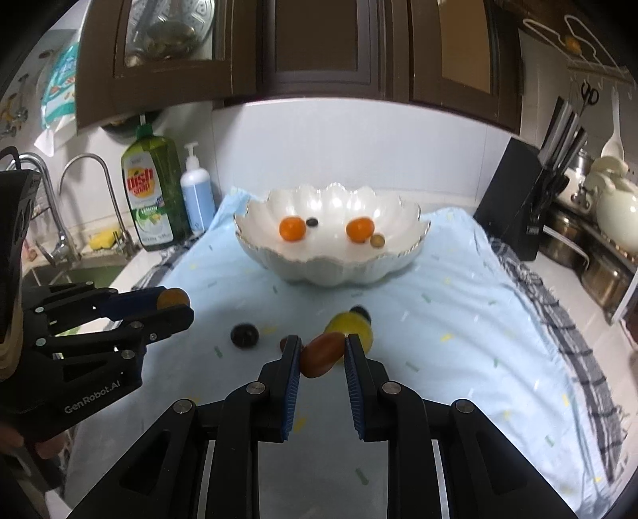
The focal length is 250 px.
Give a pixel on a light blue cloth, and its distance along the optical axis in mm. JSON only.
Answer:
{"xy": [459, 319], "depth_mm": 257}

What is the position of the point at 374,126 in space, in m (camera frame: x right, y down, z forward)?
(0.100, -0.287, 0.407)

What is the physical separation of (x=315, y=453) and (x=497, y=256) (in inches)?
17.15

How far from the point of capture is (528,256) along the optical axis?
1.215 feet

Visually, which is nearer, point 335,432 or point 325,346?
point 325,346

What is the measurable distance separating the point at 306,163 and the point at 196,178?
0.213 m

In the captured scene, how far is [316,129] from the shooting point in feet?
1.342

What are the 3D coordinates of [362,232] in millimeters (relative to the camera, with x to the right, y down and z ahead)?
(62, -66, 375)

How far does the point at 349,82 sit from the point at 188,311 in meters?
0.607

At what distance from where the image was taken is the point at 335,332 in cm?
12.4

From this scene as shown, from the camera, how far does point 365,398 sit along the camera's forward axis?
0.071 meters

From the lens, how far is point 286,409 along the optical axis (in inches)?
2.78

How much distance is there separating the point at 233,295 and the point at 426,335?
0.234 metres

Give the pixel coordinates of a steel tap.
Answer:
[112,189]

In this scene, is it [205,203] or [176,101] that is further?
[205,203]

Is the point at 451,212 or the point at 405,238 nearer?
the point at 405,238

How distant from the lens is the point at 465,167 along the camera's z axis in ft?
1.490

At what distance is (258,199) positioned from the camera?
468 millimetres

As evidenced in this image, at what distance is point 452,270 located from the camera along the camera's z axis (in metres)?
0.340
